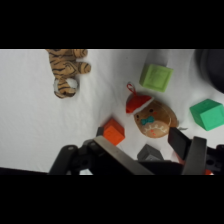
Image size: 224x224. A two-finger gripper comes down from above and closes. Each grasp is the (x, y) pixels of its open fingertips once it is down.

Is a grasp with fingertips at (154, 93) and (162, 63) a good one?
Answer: Yes

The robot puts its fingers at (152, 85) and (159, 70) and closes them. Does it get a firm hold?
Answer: No

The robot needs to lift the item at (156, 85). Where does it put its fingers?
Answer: [[145, 93], [163, 60]]

